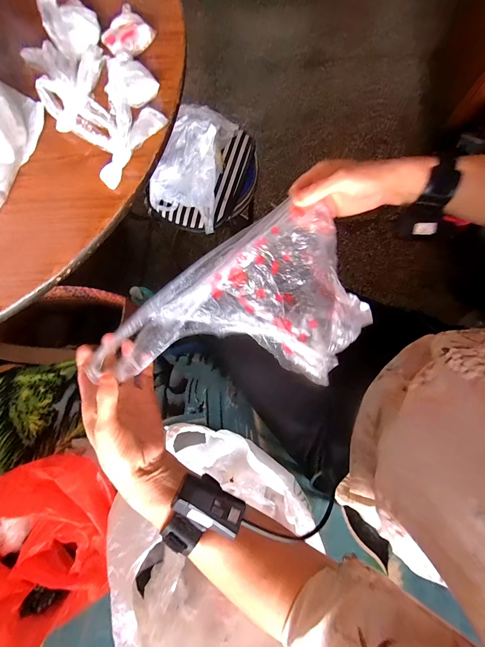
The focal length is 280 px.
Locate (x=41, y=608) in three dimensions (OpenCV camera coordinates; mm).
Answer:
(-341, 485, 474)

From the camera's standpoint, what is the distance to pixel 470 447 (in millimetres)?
234

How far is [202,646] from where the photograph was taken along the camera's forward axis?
41.0 centimetres

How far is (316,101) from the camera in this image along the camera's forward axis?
1.256 meters

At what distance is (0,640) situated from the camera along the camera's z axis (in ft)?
1.420

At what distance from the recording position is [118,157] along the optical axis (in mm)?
340

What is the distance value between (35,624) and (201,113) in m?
1.098

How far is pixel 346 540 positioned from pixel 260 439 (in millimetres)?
233

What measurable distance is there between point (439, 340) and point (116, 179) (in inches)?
17.85

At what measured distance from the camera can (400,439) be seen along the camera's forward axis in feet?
1.045

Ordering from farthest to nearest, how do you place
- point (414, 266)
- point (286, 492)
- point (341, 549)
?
point (414, 266) → point (341, 549) → point (286, 492)

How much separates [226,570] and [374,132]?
167.9 cm

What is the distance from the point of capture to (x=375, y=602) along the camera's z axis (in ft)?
0.808

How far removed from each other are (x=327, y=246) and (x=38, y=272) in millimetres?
356

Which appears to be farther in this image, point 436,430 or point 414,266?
point 414,266

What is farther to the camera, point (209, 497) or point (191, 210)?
point (191, 210)

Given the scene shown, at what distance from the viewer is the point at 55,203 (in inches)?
13.70

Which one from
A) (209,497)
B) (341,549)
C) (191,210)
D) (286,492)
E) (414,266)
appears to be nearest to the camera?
(209,497)

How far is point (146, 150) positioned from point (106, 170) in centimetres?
5.9

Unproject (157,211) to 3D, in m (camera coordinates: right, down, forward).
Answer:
(-0.206, -0.271, 0.672)

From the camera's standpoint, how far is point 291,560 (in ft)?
0.971

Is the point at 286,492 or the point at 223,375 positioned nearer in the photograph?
the point at 286,492

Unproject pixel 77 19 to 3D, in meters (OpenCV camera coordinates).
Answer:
(-0.219, -0.404, 0.370)
